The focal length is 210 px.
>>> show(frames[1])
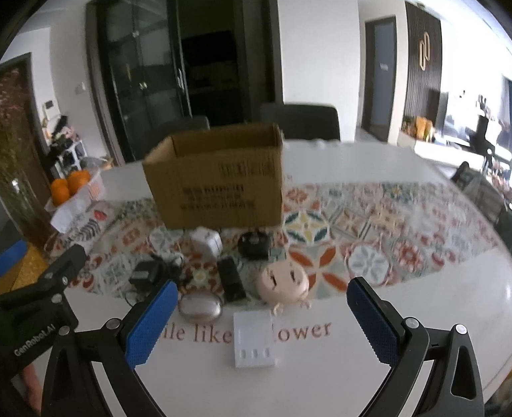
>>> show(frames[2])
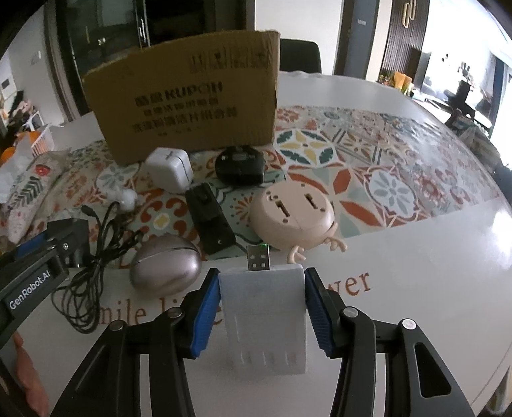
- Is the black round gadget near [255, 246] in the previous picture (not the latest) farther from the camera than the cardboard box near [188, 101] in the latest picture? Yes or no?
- Yes
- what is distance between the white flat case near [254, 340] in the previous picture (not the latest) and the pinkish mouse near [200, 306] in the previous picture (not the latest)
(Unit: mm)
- 79 millimetres
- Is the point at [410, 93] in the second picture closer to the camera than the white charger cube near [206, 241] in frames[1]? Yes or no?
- No
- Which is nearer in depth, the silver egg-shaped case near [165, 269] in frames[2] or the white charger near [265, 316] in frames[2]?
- The white charger
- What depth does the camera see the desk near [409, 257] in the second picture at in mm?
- 164 millimetres
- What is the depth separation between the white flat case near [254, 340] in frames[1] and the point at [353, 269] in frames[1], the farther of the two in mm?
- 80 millimetres
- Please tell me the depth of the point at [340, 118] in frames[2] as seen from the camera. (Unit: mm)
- 337 millimetres
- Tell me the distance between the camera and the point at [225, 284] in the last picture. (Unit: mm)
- 102 millimetres
